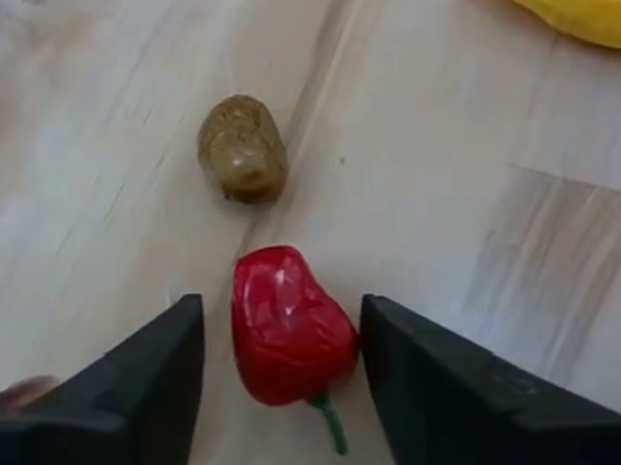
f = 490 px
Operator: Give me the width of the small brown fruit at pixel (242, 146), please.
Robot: Around 2.2 centimetres.
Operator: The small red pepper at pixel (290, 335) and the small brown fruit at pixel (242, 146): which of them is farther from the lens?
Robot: The small brown fruit.
